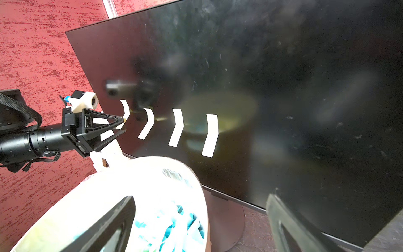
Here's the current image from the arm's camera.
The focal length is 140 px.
Tell me whether the jaws would still fall short of the monitor at <283, 87> once pushed 0.2 m along their axis. Answer yes or no.
=> No
In the wrist cam, what up/down offset separates the end effector's pointing axis from the monitor at <283, 87>?
=> Up: 0.048 m
Exercise: find the lateral displacement from the fingertips to the monitor at <283, 87>.
=> Right: 0.102 m
